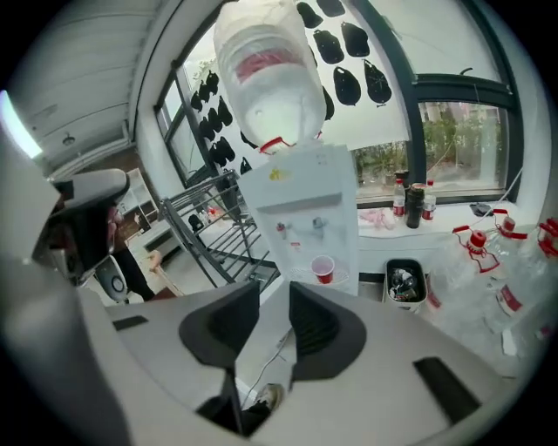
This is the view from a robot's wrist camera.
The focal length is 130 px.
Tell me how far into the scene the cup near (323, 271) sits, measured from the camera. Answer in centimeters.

41.5 centimetres

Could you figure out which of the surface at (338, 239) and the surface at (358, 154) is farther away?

the surface at (358, 154)

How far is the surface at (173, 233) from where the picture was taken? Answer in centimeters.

206.2 centimetres

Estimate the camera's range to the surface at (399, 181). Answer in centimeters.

51.8 centimetres

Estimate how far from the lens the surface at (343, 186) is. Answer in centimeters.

25.7 centimetres

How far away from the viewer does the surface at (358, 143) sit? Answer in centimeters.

65.7 centimetres

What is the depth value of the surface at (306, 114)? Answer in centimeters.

27.0 centimetres

